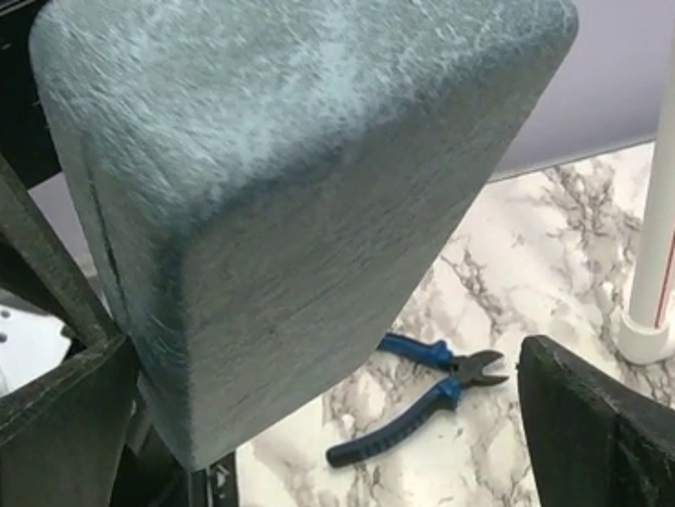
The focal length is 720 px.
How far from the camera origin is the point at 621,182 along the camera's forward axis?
0.678m

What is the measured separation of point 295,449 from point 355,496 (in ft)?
0.206

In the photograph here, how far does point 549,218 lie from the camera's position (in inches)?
26.04

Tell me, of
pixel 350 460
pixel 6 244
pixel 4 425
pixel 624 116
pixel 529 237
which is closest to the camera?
pixel 4 425

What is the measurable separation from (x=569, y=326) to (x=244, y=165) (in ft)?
1.753

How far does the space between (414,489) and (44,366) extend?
0.257 m

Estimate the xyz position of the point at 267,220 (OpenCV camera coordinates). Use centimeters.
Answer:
(-0.8, -0.4, 8.7)

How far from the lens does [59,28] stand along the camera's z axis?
0.079m

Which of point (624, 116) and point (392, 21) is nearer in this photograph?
point (392, 21)

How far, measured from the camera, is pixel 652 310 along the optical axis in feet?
1.583

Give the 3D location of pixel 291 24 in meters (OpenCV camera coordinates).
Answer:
(-0.005, -0.026, 0.083)

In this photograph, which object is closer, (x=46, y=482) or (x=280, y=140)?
(x=280, y=140)

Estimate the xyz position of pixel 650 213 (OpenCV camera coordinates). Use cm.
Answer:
(19.1, -2.5, 43.1)

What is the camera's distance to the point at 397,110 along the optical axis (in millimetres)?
85

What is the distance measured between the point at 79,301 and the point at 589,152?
66.6 centimetres

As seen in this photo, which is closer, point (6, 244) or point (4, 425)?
point (4, 425)

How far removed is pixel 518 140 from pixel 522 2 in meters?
0.680

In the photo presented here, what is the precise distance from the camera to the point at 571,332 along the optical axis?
567mm

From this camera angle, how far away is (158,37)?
80 mm

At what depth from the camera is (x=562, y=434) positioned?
0.376 feet

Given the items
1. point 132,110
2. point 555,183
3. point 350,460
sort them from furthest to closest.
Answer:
point 555,183 → point 350,460 → point 132,110

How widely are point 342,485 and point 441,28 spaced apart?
18.33 inches

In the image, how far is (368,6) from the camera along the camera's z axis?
8.6 cm
